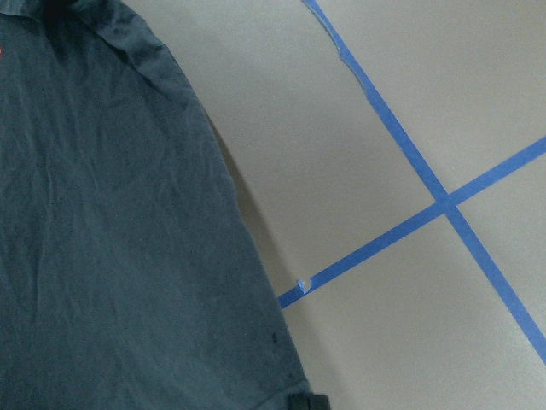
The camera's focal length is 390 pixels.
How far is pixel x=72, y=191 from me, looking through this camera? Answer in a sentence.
Pixel x=72, y=191 appears at a camera distance of 336 mm.

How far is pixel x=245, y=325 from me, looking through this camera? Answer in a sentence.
Pixel x=245, y=325 appears at a camera distance of 274 mm.

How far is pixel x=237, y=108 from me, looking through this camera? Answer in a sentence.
Pixel x=237, y=108 appears at a camera distance of 334 mm.

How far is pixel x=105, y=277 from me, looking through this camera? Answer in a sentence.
Pixel x=105, y=277 appears at a camera distance of 321 mm.

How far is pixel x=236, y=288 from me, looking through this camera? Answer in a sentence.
Pixel x=236, y=288 appears at a camera distance of 284 mm.

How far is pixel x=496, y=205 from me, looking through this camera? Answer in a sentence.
Pixel x=496, y=205 appears at a camera distance of 286 mm.

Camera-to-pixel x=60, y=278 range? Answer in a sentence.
Pixel x=60, y=278 is at a depth of 329 mm.

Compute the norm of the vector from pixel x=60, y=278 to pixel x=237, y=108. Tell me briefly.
Straight-line distance, pixel x=60, y=278 to pixel x=237, y=108: 205 mm.

